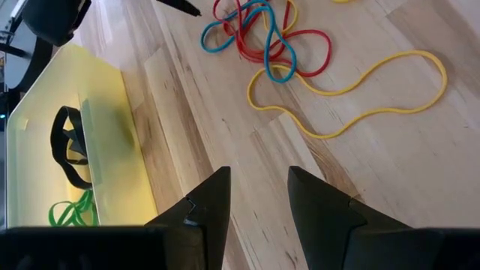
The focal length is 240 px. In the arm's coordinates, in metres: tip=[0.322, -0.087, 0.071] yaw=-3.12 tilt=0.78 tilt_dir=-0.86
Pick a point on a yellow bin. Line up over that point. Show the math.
Yellow bin: at (79, 82)
Where the gripper would land: (311, 183)
Error right in the image ≈ -0.220 m
Error up in the image ≈ 0.108 m
Image right, in the arm's axes = (cos(yaw), sin(yaw)) = (cos(-3.12), sin(-3.12)) = (-1.000, -0.022)
Image up, in the arm's axes = (-sin(yaw), cos(yaw)) = (0.022, -1.000)
Move = error right × image right + error up × image up = -0.220 × (-1.000, -0.022) + 0.108 × (0.022, -1.000) = (0.222, -0.103) m
Goal = tip + move = (0.322, -0.087) + (0.222, -0.103) = (0.544, -0.190) m
Distance to move = √(0.222² + (-0.103)²) = 0.245 m
Already lined up (within 0.02 m)? 0.245 ≥ 0.02, so no
